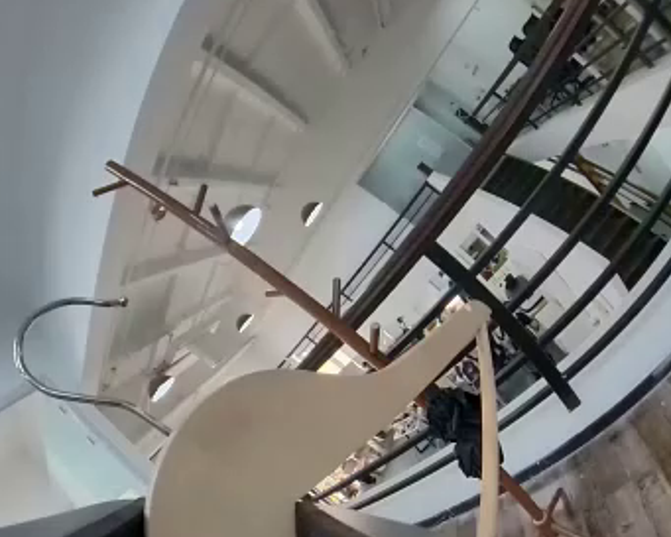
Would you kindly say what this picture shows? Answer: It shows a tilted close-up of a pale wooden hanger in front of a brown coat stand and a dark railing that overlooks a bright indoor space.
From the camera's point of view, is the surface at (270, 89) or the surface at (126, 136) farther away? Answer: the surface at (270, 89)
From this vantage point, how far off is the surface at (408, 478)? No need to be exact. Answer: 1.3 m
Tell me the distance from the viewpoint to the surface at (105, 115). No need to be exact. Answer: 1.2 m
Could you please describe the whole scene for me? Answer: A pale wooden clothes hanger with a curved metal hook is seen close up, with a brown coat stand with short pegs behind it. Beyond a dark railing is a bright, white-walled interior with a lower level, and some wooden flooring is visible at the lower right. The view is strongly tilted.
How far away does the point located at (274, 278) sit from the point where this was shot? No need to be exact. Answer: 0.7 m
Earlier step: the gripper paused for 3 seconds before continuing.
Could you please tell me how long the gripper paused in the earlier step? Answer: 3 seconds
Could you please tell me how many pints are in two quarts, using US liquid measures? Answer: 4 pints
